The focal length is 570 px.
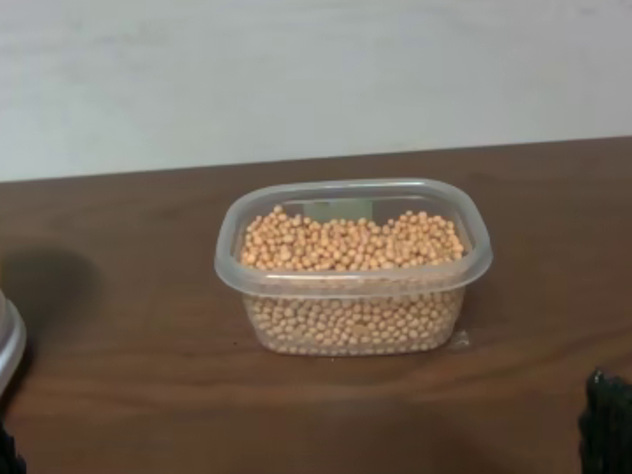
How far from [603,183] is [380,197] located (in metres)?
0.256

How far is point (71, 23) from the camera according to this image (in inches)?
21.07

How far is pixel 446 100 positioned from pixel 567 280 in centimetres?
24.7

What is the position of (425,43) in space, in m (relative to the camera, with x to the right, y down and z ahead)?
(0.105, -0.187, 0.559)

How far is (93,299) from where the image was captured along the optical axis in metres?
0.419

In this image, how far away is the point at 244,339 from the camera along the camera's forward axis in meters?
0.373

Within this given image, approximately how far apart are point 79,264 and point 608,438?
0.450m

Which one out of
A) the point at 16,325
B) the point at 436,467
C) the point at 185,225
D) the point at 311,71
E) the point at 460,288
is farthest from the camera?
the point at 311,71

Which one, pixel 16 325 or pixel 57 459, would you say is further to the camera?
pixel 16 325

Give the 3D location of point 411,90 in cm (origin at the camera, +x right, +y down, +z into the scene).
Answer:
(9.5, -14.7, 58.0)

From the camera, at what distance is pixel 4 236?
0.511m

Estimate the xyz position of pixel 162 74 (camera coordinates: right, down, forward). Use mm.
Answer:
(-154, -162, 562)

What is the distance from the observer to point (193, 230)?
500 millimetres

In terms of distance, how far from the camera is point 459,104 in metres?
0.590

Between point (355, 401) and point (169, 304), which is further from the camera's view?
point (169, 304)

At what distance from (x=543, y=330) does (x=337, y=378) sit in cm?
13.5

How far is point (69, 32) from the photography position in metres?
0.539

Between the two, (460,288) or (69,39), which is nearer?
(460,288)

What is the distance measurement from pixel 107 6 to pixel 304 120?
0.218 m

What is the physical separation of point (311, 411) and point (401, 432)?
0.050m

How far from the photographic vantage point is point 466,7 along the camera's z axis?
1.785 ft

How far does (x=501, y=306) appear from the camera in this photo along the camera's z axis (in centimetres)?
38.9

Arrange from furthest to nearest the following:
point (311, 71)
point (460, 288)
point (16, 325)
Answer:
1. point (311, 71)
2. point (16, 325)
3. point (460, 288)
